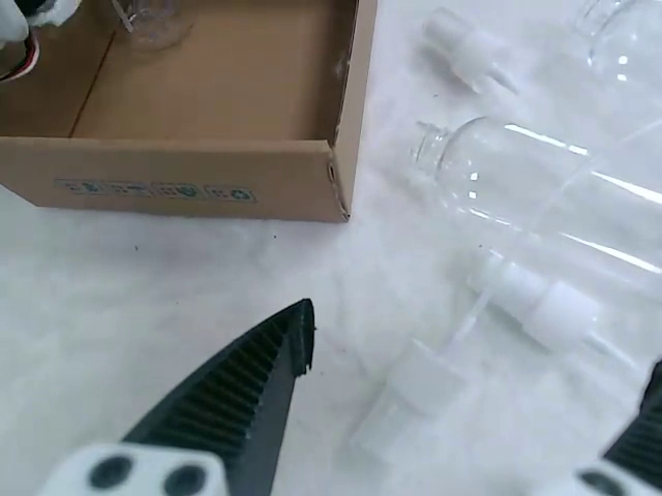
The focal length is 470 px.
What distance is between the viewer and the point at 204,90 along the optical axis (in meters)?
0.237

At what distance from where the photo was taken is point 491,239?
0.619ft

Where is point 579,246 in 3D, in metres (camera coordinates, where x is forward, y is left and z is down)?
(0.183, -0.094, -0.001)

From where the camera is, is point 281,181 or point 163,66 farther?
point 163,66

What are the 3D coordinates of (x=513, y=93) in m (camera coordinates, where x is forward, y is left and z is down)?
(0.214, -0.080, -0.071)

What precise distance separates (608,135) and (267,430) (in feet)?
0.613

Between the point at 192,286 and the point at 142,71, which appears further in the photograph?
the point at 142,71

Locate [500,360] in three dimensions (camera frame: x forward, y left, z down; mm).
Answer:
(170, -58, 41)

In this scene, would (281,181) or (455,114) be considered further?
(455,114)

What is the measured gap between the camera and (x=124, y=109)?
0.780 feet

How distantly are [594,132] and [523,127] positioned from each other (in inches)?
1.15

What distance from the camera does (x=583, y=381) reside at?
0.538ft

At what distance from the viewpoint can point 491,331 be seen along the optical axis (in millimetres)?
174

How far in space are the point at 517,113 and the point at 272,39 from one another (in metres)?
0.130

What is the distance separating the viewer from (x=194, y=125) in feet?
0.750

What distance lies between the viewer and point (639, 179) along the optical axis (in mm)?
191

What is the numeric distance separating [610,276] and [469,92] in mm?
102

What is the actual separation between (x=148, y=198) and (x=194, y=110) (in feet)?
0.202

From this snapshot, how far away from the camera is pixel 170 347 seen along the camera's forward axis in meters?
0.186

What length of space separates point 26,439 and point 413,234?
0.171 meters

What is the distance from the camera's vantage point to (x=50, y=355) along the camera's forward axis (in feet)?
0.623
